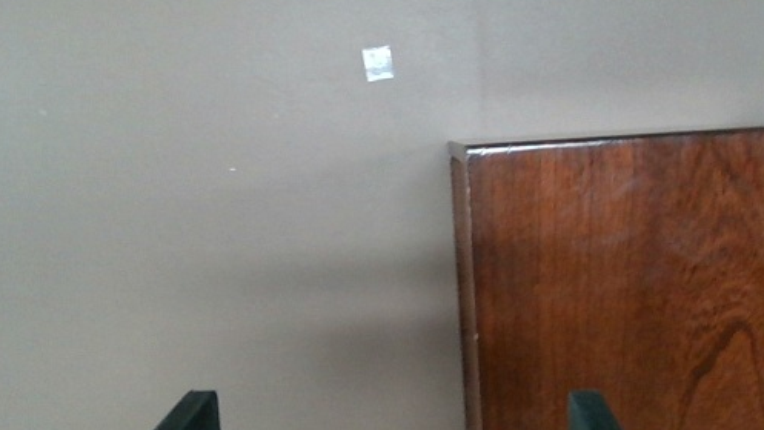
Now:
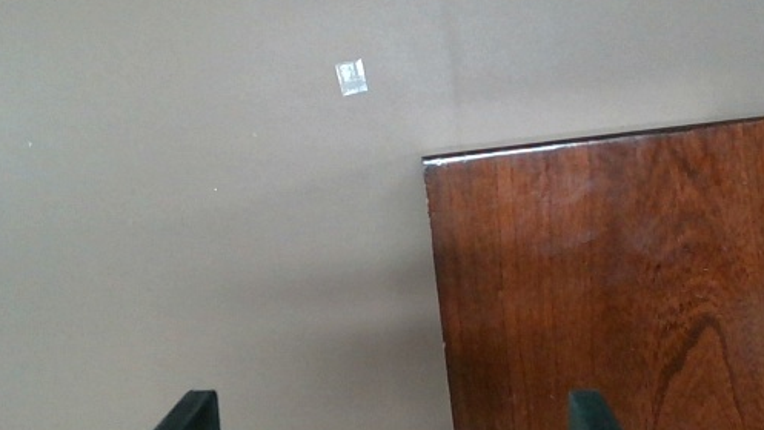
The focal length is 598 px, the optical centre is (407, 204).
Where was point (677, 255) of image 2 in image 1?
[713, 258]
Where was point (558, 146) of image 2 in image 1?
[603, 142]
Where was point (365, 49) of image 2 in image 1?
[393, 36]
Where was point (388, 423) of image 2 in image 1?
[395, 413]
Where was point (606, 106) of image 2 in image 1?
[631, 107]
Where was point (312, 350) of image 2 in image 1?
[323, 337]
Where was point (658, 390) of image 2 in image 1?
[686, 391]
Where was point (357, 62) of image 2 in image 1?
[384, 48]
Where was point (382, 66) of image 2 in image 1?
[409, 54]
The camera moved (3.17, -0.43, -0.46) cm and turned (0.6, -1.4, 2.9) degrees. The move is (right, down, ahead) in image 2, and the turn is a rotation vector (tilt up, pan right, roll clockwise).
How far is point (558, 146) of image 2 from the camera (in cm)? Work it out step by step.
In image 1: (603, 142)
Lens distortion: small
Corrected for the turn = (603, 142) rotated by (-0.6, 1.4, -2.9) degrees = (616, 138)
Shift in x = 616 − 558 = 58 px
Pixels from centre = 616 − 407 = 209 px
Depth = (focal length × move right − pixels from centre × move ahead) / shift = (598 × 3.17 − 209 × (-0.46)) / 58 = (1895.66 − (-96.14)) / 58 = 1991.8 / 58 = 34.3 cm
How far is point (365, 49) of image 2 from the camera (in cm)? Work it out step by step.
In image 1: (393, 36)
Lens distortion: small
Corrected for the turn = (393, 36) rotated by (-0.6, 1.4, -2.9) degrees = (399, 43)
Shift in x = 399 − 365 = 34 px
Pixels from centre = 399 − 407 = -8 px
Depth = (focal length × move right − pixels from centre × move ahead) / shift = (598 × 3.17 − (-8) × (-0.46)) / 34 = (1895.66 − 3.68) / 34 = 1891.98 / 34 = 55.6 cm
